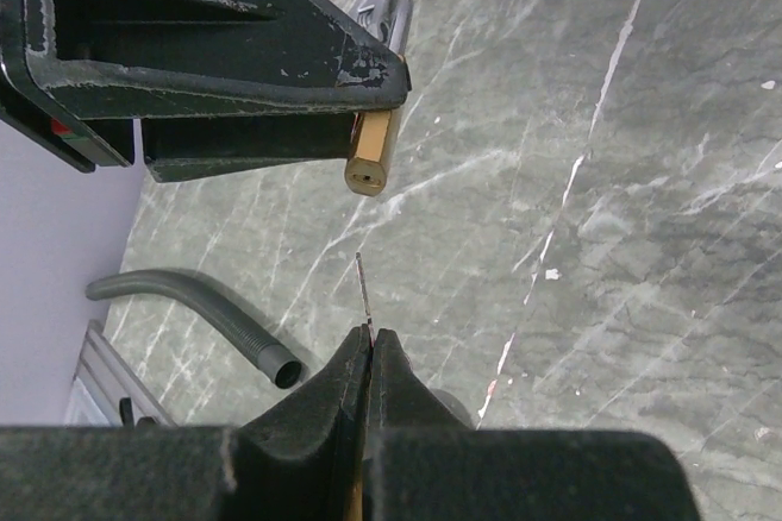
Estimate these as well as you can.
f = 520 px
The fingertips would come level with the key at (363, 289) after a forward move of 134 millimetres.
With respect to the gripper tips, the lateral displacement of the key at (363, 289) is 15 millimetres to the left.
